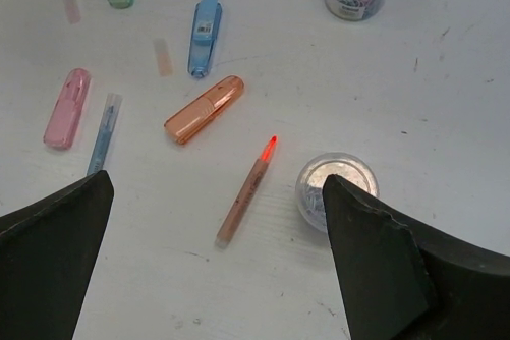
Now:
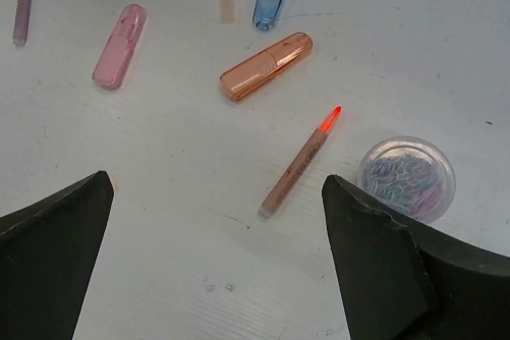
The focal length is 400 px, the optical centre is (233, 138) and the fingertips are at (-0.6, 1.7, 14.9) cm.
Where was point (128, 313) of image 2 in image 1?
out of view
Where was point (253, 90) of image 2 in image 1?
[196, 132]
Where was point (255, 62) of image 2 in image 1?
[194, 107]
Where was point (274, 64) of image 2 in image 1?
[212, 106]
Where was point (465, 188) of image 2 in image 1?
[393, 192]
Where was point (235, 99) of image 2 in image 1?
[181, 142]
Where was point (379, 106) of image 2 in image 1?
[309, 131]
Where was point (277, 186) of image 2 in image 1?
[229, 217]
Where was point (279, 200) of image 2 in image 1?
[232, 229]
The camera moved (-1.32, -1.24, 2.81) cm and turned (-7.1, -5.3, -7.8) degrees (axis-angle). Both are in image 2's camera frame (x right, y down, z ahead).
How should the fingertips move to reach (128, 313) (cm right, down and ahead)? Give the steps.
Same point in image 1: out of view, so can't triangulate
Depth ~ 31.9 cm
Right of the camera = (x - centre x) * depth / focal length = (128 - 233) * 31.9 / 400 = -8.4 cm
Down from the camera = (y - centre y) * depth / focal length = (313 - 138) * 31.9 / 400 = 14.0 cm
From the fingertips = (right, down, depth) - fingertips = (-8.4, 14.0, 31.9) - (-0.6, 1.7, 14.9) = (-7.8, 12.3, 17.0) cm
If I closed now, would that point be between the fingertips? no
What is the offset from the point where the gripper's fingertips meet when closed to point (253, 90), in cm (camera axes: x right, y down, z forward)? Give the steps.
Same point in image 1: (196, 132)
Lens distortion: small
Without the rotation = (196, 132) rotated by (7.1, 5.3, 7.8) degrees = (237, 80)
Disparity in x = 237 - 253 = -16 px
Pixels from centre = 237 - 233 = 4 px
Depth = (focal length * move right - pixels from centre * move ahead) / disparity = (400 * (-1.32) - 4 * 2.81) / (-16) = (-528 - 11.24) / (-16) = -539.24 / (-16) = 33.7 cm
Right of the camera = (x - centre x) * depth / focal length = (253 - 233) * 33.7 / 400 = 1.7 cm
Down from the camera = (y - centre y) * depth / focal length = (90 - 138) * 33.7 / 400 = -4.0 cm
From the fingertips = (right, down, depth) - fingertips = (1.7, -4.0, 33.7) - (-0.6, 1.7, 14.9) = (2.3, -5.7, 18.8) cm
If I closed now, would that point be between the fingertips? no
